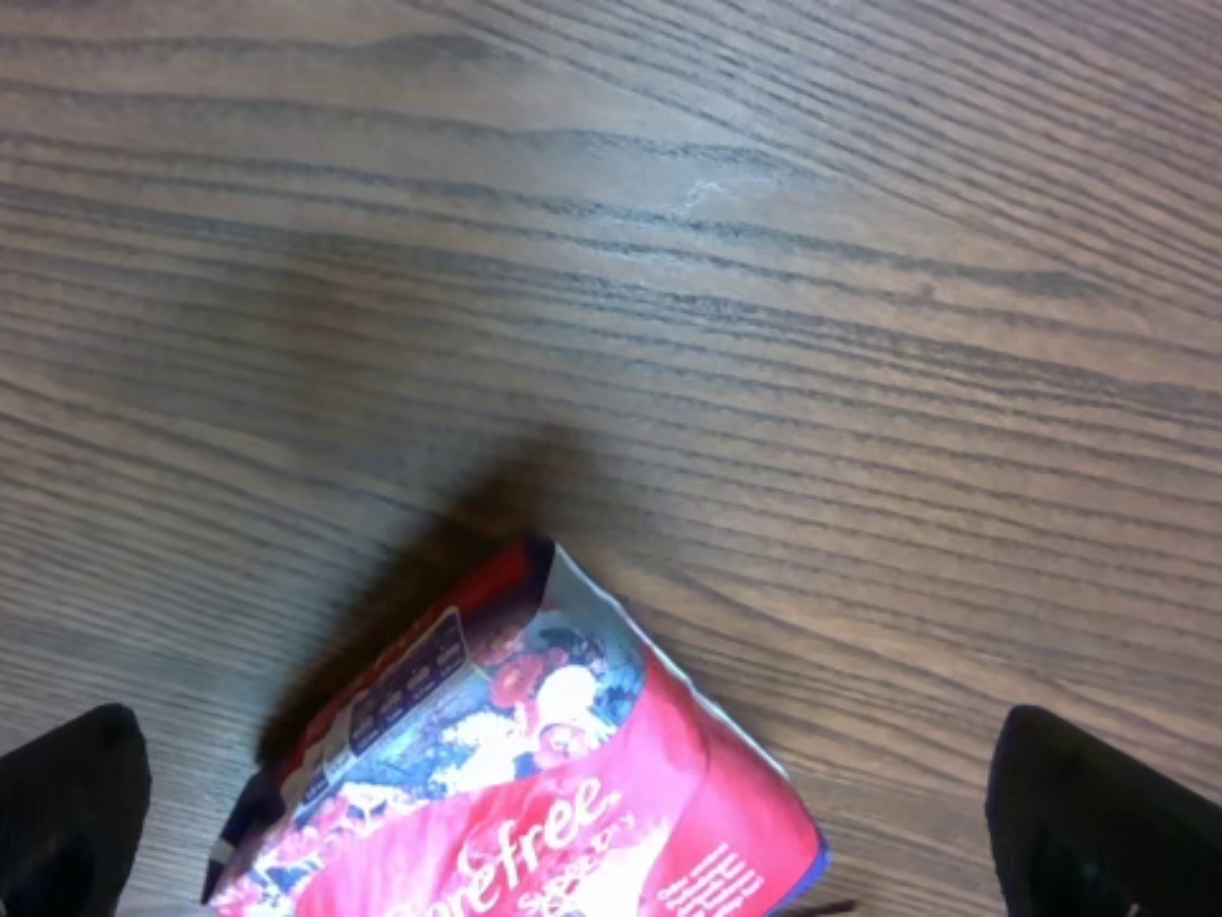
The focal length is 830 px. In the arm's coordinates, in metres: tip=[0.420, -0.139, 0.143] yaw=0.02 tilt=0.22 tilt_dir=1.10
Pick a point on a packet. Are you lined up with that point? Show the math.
Packet: at (518, 778)
Going straight down, the gripper lands at: (496, 444)
Error right in the image ≈ 0.003 m
Error up in the image ≈ -0.067 m
Image right, in the arm's axes = (cos(yaw), sin(yaw)) = (cos(0.02), sin(0.02)) = (1.000, 0.020)
Image up, in the arm's axes = (-sin(yaw), cos(yaw)) = (-0.020, 1.000)
Move = error right * image right + error up * image up = 0.003 * (1.000, 0.020) + (-0.067) * (-0.020, 1.000) = (0.004, -0.067) m
New position = tip + move = (0.420, -0.139) + (0.004, -0.067) = (0.424, -0.206) m
Length of the move = sqrt(0.004^2 + (-0.067)^2) = 0.067 m
Lined up (within 0.02 m)? 0.067 >= 0.02, so no
